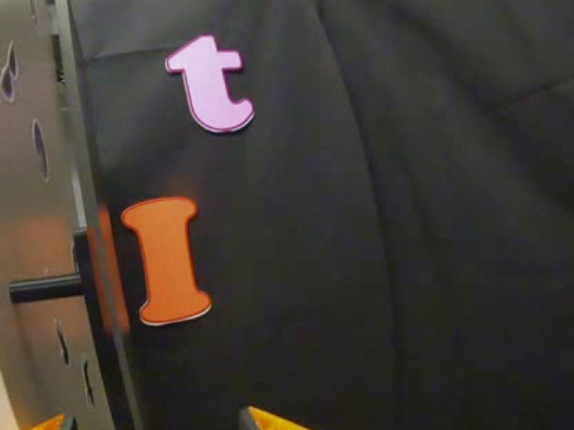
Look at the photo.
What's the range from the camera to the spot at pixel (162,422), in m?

It's about 0.677 m away.

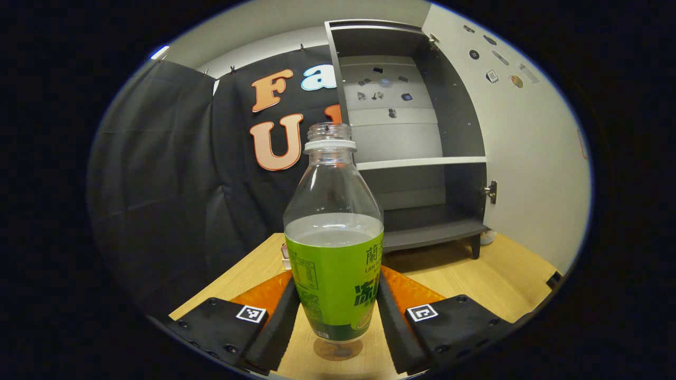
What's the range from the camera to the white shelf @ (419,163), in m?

It's about 0.302 m away.

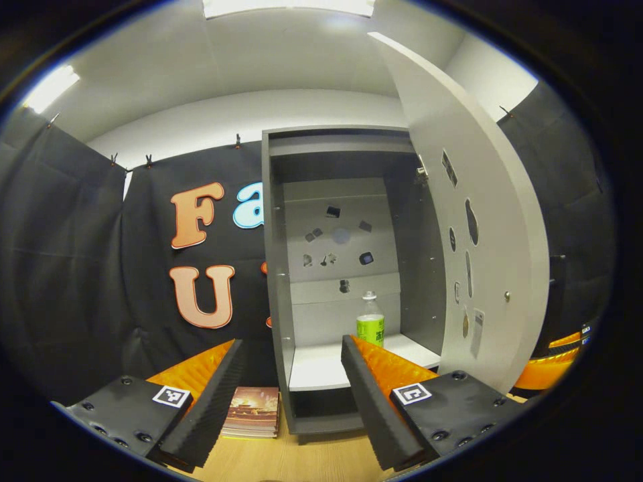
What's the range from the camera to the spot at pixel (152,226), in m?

It's about 0.797 m away.

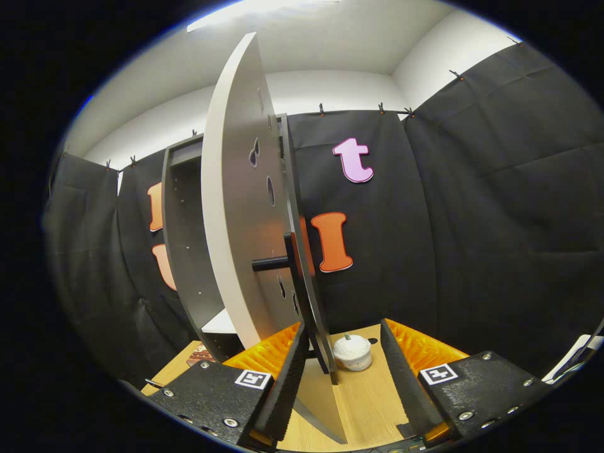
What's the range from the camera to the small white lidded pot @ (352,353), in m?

It's about 0.395 m away.

